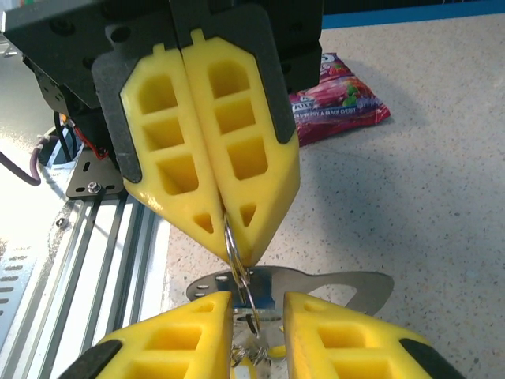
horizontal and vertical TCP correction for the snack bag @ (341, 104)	Right: 4.1 inches / up: 0.1 inches
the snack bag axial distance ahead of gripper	12.6 inches
